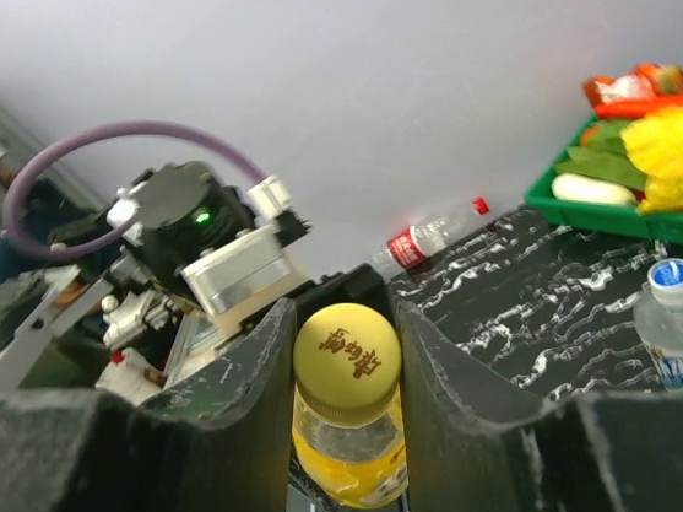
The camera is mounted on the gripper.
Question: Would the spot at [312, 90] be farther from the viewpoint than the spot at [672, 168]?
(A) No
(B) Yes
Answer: (B) Yes

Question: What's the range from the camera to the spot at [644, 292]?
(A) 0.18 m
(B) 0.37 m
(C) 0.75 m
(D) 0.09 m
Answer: (B) 0.37 m

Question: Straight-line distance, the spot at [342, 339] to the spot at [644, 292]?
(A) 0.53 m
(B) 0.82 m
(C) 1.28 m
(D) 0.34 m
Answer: (D) 0.34 m

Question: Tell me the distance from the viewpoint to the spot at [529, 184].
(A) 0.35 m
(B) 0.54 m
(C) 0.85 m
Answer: (C) 0.85 m

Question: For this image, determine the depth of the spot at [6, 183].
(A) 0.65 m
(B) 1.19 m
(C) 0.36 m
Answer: (A) 0.65 m

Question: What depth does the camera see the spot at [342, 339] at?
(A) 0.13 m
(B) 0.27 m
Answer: (A) 0.13 m

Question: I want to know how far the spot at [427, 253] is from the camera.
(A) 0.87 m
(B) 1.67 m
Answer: (A) 0.87 m

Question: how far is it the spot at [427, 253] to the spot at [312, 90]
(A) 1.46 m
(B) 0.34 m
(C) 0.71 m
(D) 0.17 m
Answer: (B) 0.34 m

